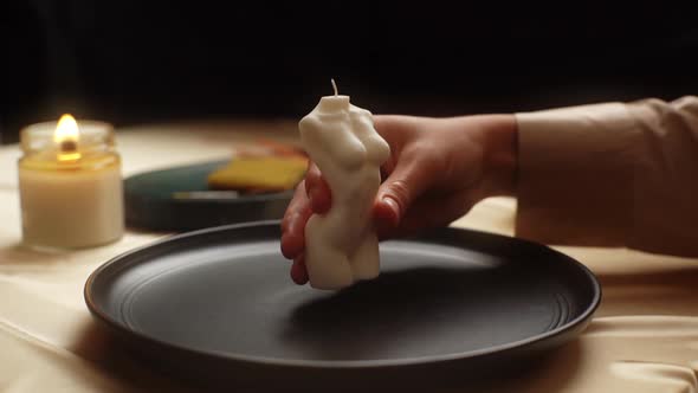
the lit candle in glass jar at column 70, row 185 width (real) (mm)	62
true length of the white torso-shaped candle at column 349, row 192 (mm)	94
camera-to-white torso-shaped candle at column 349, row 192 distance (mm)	664
